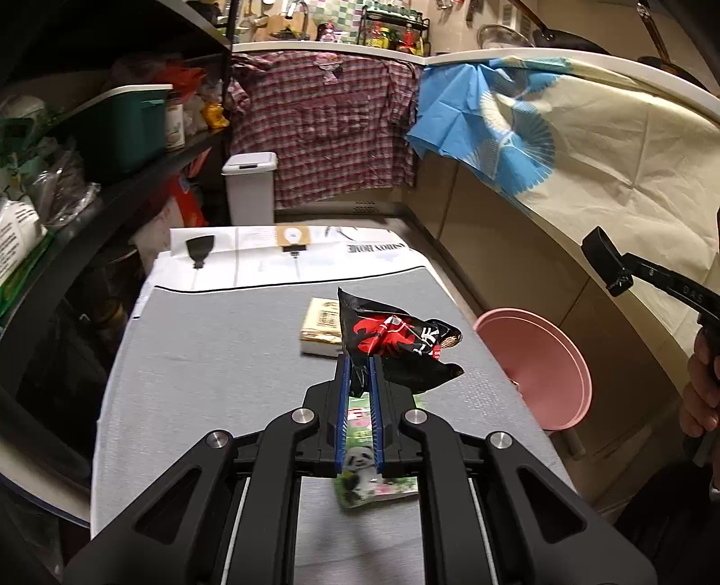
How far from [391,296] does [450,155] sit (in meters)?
0.607

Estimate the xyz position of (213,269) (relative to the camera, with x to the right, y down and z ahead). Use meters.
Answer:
(-0.235, -0.038, 0.396)

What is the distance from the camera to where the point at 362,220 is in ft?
4.364

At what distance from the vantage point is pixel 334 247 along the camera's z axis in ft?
1.529

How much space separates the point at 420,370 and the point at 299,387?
0.575 feet

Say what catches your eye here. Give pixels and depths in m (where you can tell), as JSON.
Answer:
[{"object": "green panda packet", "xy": [374, 477]}, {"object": "basin", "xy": [540, 360], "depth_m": 0.466}, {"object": "grey table", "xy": [203, 360], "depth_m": 0.269}, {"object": "beige tissue pack", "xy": [322, 324], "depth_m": 0.305}, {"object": "white lidded bin", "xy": [250, 189], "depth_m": 0.885}, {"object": "cloth-covered counter", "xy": [608, 180]}]

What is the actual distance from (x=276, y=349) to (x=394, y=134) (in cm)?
107.6

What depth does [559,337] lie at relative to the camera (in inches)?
16.96

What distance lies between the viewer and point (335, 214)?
1319 millimetres

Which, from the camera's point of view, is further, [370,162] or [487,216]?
[370,162]

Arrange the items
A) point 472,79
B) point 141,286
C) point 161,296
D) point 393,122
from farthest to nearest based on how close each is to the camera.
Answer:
point 393,122
point 472,79
point 141,286
point 161,296

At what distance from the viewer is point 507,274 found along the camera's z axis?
685 millimetres

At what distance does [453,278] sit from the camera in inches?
40.30

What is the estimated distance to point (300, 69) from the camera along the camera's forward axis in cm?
80.1

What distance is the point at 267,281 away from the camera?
395mm

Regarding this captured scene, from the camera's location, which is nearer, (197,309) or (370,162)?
(197,309)

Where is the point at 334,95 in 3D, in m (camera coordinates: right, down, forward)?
(-0.107, -0.799, 0.909)

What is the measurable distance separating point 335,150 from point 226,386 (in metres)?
1.078
